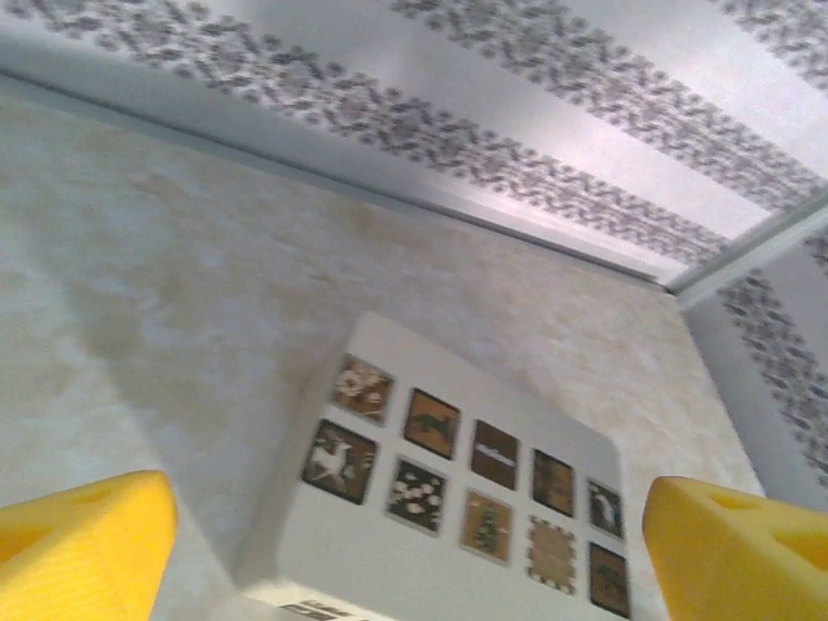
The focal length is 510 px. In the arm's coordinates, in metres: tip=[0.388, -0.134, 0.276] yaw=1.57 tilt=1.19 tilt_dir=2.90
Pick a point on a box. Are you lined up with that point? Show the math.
Box: at (454, 505)
Where the gripper would land if lowered vertically: below the image
Gap right in the image ≈ 0.137 m
Gap up in the image ≈ 0.069 m
Image right, in the arm's axes = (cos(yaw), sin(yaw)) = (cos(1.57), sin(1.57)) = (0.001, 1.000)
Image up, in the arm's axes = (-sin(yaw), cos(yaw)) = (-1.000, 0.001)
Move = gap right × image right + gap up × image up = 0.137 × (0.001, 1.000) + 0.069 × (-1.000, 0.001) = (-0.069, 0.137) m
Target = tip + move = (0.388, -0.134) + (-0.069, 0.137) = (0.319, 0.003) m
Length of the move = √((-0.069)² + 0.137²) = 0.153 m
Lined up (within 0.02 m)? 0.153 ≥ 0.02, so no
